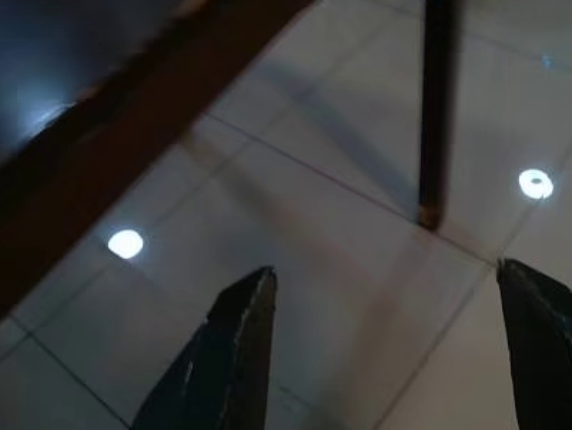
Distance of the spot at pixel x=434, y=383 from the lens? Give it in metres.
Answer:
0.82 metres from the camera.
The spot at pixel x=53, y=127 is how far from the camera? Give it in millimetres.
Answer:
Approximately 234 millimetres.
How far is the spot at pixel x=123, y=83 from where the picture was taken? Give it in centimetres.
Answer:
Close to 25 centimetres.
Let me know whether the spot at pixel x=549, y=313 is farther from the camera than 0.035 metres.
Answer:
Yep.
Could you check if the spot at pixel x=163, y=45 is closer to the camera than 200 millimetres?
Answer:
Nope.
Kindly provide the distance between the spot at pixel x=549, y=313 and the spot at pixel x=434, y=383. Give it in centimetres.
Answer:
About 79 centimetres.
